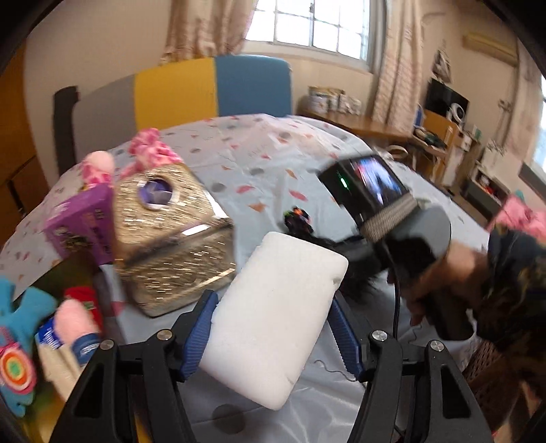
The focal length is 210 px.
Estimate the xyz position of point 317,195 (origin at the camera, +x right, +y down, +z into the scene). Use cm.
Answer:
(9.3, -8.5, 41.0)

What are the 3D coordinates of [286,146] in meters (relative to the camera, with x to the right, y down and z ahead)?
(0.043, -0.252, 0.539)

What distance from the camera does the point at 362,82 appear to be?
1166 millimetres

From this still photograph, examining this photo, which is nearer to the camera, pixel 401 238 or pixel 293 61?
pixel 401 238

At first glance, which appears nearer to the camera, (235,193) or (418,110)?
(235,193)

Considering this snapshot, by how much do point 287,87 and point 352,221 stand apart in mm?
877

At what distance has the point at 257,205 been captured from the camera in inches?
14.71

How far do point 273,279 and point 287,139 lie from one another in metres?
0.541

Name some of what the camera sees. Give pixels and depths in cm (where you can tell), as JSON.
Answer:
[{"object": "purple box", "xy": [85, 225]}, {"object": "white foam sponge", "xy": [276, 317], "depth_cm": 10.1}]

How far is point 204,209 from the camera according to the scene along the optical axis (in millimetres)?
191

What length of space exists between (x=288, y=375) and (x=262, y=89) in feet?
3.493

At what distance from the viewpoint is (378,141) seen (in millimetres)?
1008

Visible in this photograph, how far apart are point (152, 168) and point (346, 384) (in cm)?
35.3

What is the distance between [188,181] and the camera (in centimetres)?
22.4

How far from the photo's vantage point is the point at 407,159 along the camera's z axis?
1476 millimetres

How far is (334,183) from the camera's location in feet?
0.562

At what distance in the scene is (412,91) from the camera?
1.029 meters

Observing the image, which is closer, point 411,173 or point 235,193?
point 235,193
